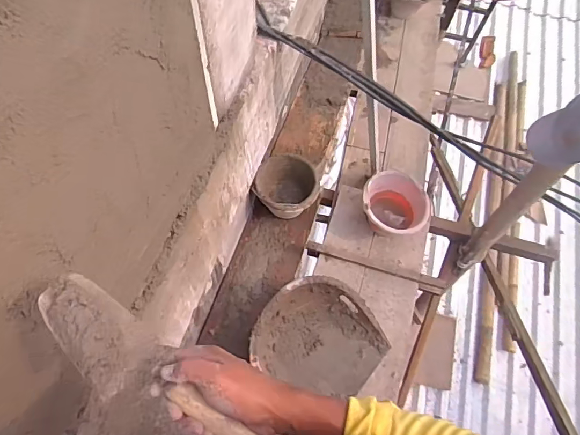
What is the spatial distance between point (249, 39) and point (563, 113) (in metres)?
0.90

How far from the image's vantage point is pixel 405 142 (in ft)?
6.43

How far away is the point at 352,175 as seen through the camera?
6.230 ft

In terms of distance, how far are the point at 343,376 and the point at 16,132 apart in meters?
1.29

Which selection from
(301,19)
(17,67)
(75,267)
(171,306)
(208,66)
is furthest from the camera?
(301,19)

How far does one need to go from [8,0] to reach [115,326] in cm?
34.9

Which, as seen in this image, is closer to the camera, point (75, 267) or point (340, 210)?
point (75, 267)

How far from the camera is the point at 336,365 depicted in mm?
1481

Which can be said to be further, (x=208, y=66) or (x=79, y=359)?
(x=208, y=66)

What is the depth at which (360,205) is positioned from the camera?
5.705 feet

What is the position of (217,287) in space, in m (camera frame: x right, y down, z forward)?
(-0.271, 0.261, 1.606)

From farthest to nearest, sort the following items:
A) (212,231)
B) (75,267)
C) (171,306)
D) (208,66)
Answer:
1. (212,231)
2. (171,306)
3. (208,66)
4. (75,267)

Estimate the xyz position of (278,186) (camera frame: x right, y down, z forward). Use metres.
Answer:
(-0.045, -0.136, 1.814)

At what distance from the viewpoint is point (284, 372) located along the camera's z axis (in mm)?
1448

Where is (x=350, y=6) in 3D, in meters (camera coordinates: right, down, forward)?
(0.322, -1.126, 2.192)

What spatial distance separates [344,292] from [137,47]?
3.579ft

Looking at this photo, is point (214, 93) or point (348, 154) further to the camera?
point (348, 154)

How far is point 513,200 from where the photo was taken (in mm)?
1543

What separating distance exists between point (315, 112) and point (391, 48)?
0.70m

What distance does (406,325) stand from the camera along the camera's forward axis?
1.54m

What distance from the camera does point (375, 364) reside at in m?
1.47

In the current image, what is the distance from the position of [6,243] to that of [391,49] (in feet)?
7.40

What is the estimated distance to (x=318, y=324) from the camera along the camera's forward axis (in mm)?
1515
